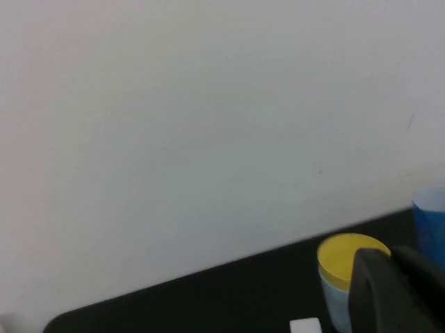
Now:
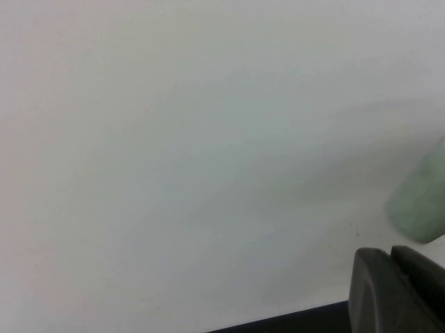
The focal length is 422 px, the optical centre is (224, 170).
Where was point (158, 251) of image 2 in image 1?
[128, 202]
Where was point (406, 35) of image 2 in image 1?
out of view
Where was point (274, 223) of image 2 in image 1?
[244, 167]
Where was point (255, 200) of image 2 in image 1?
[223, 145]
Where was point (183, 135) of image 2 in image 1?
[143, 81]
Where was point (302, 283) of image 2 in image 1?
[273, 223]
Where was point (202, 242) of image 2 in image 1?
[172, 190]
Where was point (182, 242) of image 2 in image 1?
[152, 192]
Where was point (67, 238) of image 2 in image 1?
[31, 195]
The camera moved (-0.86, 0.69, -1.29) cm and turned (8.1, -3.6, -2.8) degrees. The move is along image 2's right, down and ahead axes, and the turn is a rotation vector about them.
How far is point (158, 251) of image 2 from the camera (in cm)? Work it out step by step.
Same point in image 1: (128, 202)
Lens distortion: small
With the camera's turn undone = (128, 202) rotated by (-8.1, 3.6, 2.8) degrees = (151, 258)
Shift in x = 151 - 158 = -7 px, too small to triangulate
Estimated depth ≈ 59.5 cm
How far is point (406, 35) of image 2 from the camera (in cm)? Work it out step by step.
Same point in image 1: out of view, so can't triangulate
Estimated depth ≈ 54.7 cm
